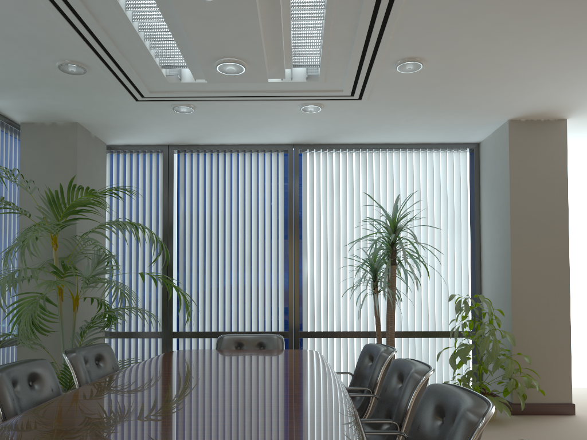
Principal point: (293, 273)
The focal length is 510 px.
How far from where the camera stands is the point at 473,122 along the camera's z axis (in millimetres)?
5324

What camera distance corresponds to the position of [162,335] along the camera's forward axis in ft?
19.9

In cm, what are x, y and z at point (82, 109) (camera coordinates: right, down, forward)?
(-204, -160, 490)

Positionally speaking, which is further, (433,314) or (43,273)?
(433,314)

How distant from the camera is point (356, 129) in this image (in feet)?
18.2

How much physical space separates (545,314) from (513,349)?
483mm

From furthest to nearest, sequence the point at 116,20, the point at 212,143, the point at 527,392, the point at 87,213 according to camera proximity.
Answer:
1. the point at 212,143
2. the point at 87,213
3. the point at 527,392
4. the point at 116,20

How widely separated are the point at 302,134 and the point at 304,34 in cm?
218

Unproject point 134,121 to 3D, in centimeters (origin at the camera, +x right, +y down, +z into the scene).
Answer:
(-166, -159, 526)

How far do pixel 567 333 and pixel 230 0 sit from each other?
14.7 ft

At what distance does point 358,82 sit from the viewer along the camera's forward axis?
14.0 feet

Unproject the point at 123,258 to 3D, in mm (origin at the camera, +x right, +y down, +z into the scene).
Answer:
(-2099, -186, 6244)

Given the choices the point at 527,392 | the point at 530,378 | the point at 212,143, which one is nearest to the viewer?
the point at 530,378

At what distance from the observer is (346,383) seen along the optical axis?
20.1ft

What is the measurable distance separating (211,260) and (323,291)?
55.9 inches

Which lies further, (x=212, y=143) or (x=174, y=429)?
(x=212, y=143)

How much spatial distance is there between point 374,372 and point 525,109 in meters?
3.19

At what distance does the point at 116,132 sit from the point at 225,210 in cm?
151

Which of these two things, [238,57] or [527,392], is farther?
[527,392]

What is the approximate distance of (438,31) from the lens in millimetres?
3438

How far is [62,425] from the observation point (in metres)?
2.00

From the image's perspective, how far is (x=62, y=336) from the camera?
4.31m

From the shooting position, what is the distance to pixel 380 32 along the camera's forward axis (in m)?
3.45
